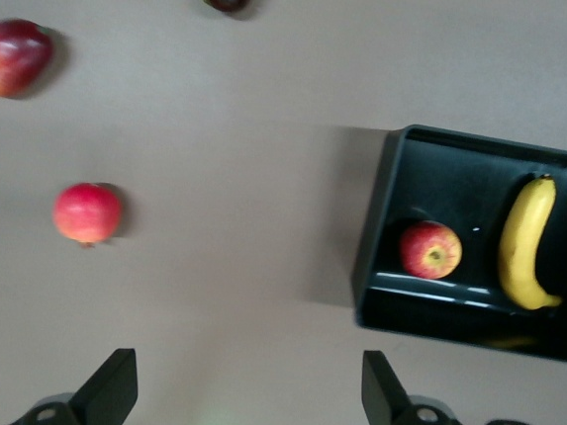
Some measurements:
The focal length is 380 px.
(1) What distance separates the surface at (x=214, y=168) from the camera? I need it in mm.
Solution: 516
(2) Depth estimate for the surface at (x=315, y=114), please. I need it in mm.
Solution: 496
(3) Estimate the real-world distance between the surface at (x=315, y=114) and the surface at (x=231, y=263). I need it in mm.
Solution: 237
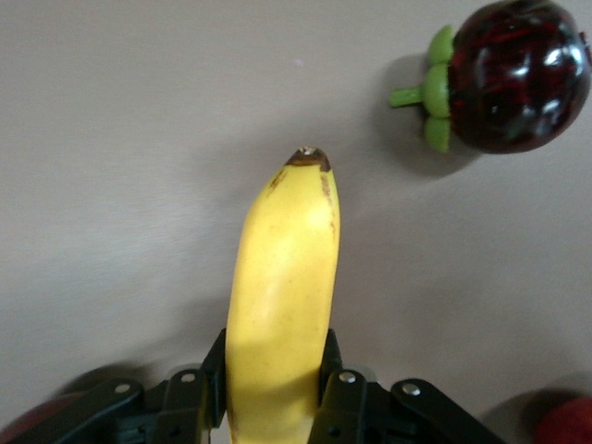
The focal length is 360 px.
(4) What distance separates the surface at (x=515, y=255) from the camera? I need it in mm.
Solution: 193
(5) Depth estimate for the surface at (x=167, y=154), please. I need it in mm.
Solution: 179
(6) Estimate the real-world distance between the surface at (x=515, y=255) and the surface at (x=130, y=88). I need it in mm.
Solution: 218
